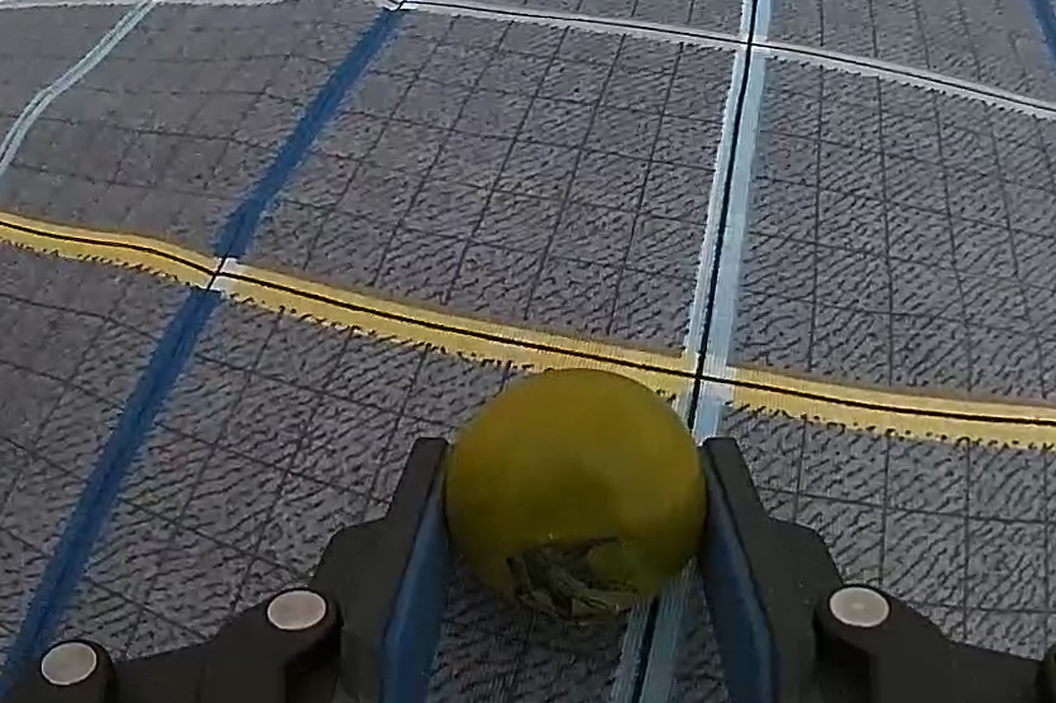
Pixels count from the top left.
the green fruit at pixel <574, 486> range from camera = 0.10 m
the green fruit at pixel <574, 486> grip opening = 0.04 m
